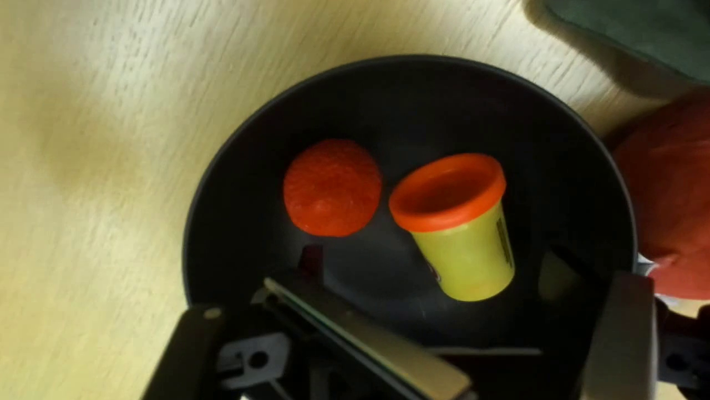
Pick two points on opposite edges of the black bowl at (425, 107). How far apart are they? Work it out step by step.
Physical size: about 15.5 cm
Edge pixels: (212, 161), (634, 235)
Size in the image = sqrt((634 - 212)^2 + (235 - 161)^2) = 428 px
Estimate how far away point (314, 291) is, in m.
0.112
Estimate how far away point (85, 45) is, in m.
0.190
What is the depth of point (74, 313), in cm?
24.3
